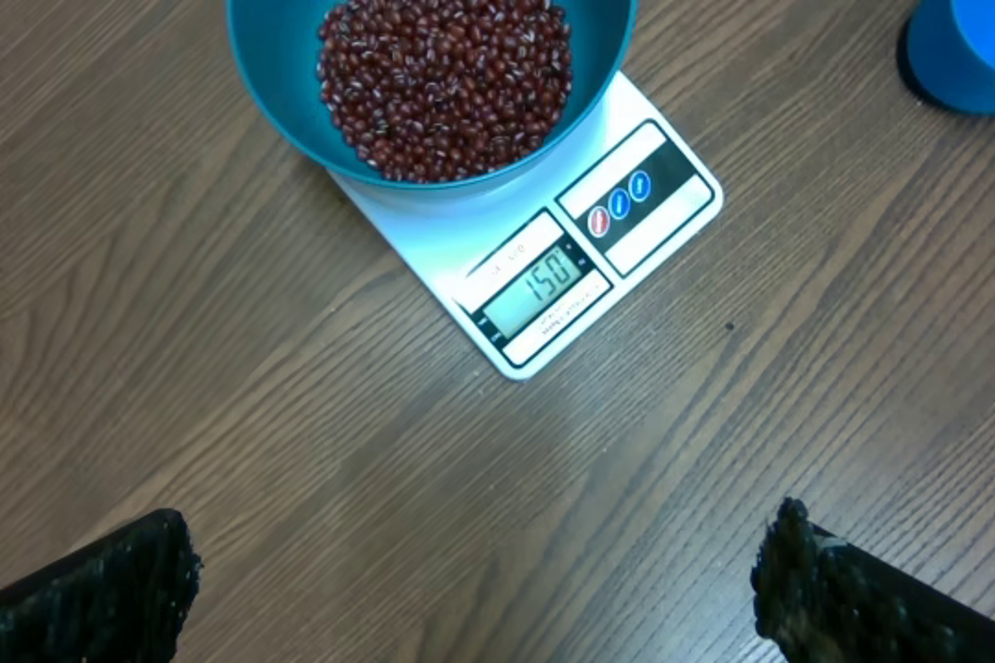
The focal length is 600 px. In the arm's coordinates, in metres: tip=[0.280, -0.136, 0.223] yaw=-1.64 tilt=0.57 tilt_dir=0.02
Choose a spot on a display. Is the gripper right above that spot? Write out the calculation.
Display: at (551, 275)
Where the gripper would land: (507, 443)
Gap right in the picture ≈ 0.023 m
Gap up in the picture ≈ 0.089 m
Picture right, in the arm's axes = (cos(yaw), sin(yaw)) = (cos(-1.64), sin(-1.64)) = (-0.069, -0.998)
Picture up, in the arm's axes = (-sin(yaw), cos(yaw)) = (0.998, -0.069)
Move = gap right * picture right + gap up * picture up = 0.023 * (-0.069, -0.998) + 0.089 * (0.998, -0.069) = (0.087, -0.029) m
Goal = tip + move = (0.280, -0.136) + (0.087, -0.029) = (0.367, -0.165) m
Distance to move = sqrt(0.087^2 + (-0.029)^2) = 0.092 m
Lined up (within 0.02 m)? 0.092 >= 0.02, so no
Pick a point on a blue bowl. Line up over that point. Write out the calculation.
Blue bowl: at (273, 26)
Where the gripper would land: (507, 443)
Gap right in the picture ≈ -0.106 m
Gap up in the picture ≈ 0.190 m
Picture right, in the arm's axes = (cos(yaw), sin(yaw)) = (cos(-1.64), sin(-1.64)) = (-0.069, -0.998)
Picture up, in the arm's axes = (-sin(yaw), cos(yaw)) = (0.998, -0.069)
Move = gap right * picture right + gap up * picture up = -0.106 * (-0.069, -0.998) + 0.190 * (0.998, -0.069) = (0.197, 0.093) m
Goal = tip + move = (0.280, -0.136) + (0.197, 0.093) = (0.477, -0.043) m
Distance to move = sqrt(0.197^2 + 0.093^2) = 0.218 m
Lined up to begin with (within 0.02 m)? 0.218 >= 0.02, so no
